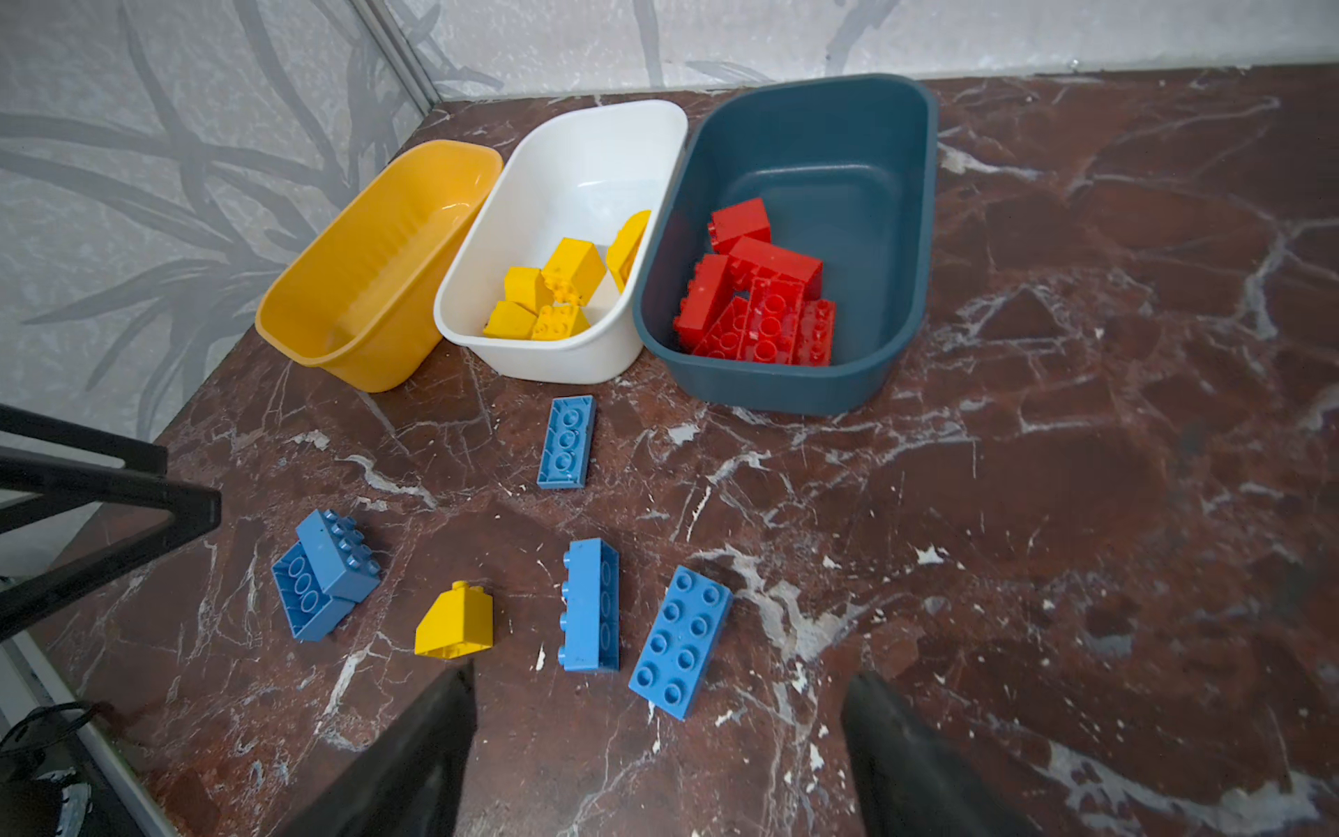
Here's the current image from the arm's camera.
To stop the studs-up blue brick @ (685, 632) from being pushed sideways into the blue lego @ (341, 562), which side of the studs-up blue brick @ (685, 632) should a stopper go on, right or left, as the camera sees it?
left

To push the yellow tub @ (346, 309) off the nearer of the photo's left and right edges, which side of it do I poke, right or left?
right

If someone pokes the right side of the blue lego @ (341, 562) from the camera's perspective, does it slide closer or farther with respect to the studs-up blue brick @ (685, 632)?
farther

If you were aiming the camera, would you swing it right or left to put the yellow tub @ (346, 309) dead centre?
left

